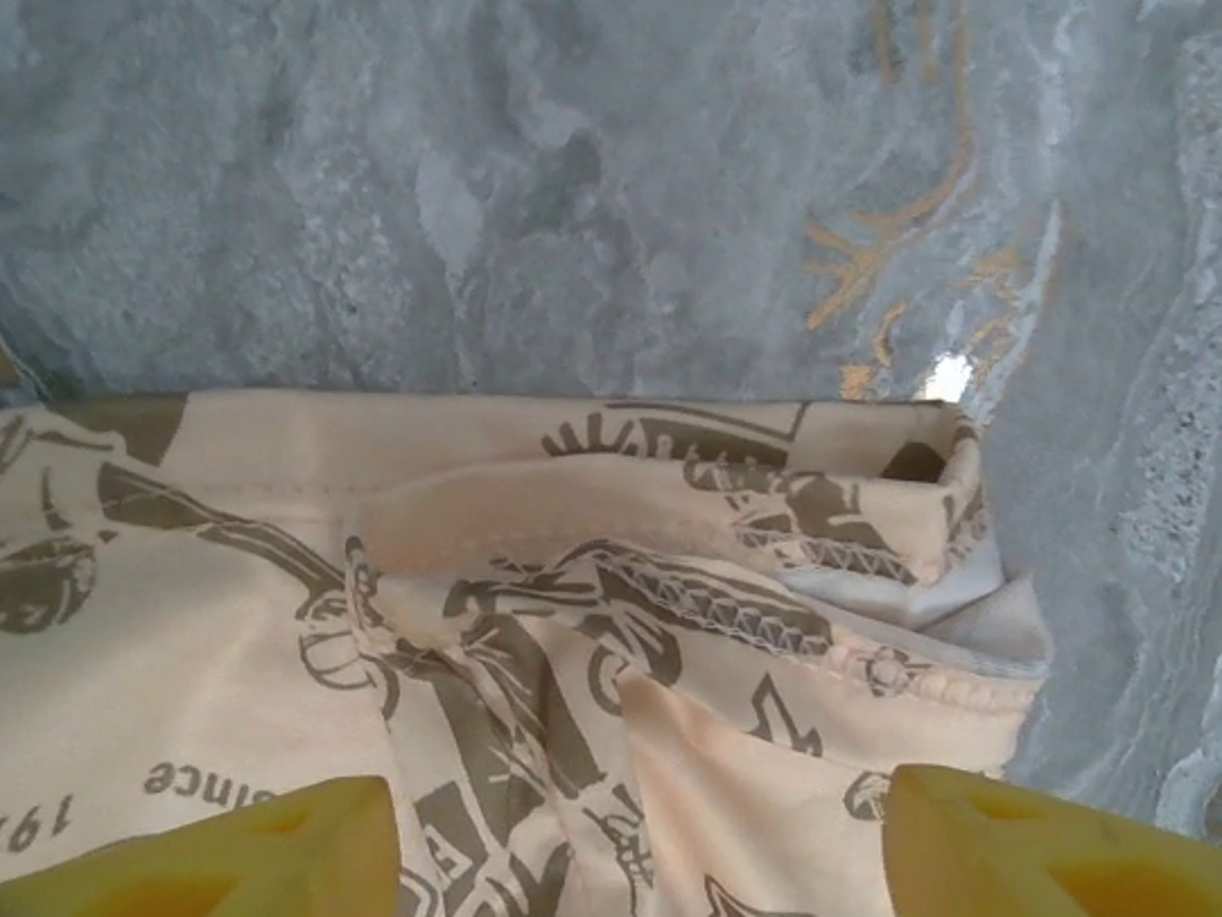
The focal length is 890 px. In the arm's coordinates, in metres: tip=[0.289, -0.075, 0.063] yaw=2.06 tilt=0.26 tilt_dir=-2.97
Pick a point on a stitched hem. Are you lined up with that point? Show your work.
Stitched hem: pixel (812, 642)
Spot straight below the gripper: (622, 691)
Error right in the image ≈ 0.027 m
Error up in the image ≈ 0.005 m
Image right, in the arm's axes = (cos(yaw), sin(yaw)) = (cos(2.06), sin(2.06)) = (-0.470, 0.883)
Image up, in the arm's axes = (-sin(yaw), cos(yaw)) = (-0.883, -0.470)
Move = error right * image right + error up * image up = 0.027 * (-0.470, 0.883) + 0.005 * (-0.883, -0.470) = (-0.017, 0.021) m
Target = tip + move = (0.289, -0.075) + (-0.017, 0.021) = (0.272, -0.054) m
Length of the move = sqrt((-0.017)^2 + 0.021^2) = 0.027 m
Lined up (within 0.02 m)? 0.027 >= 0.02, so no
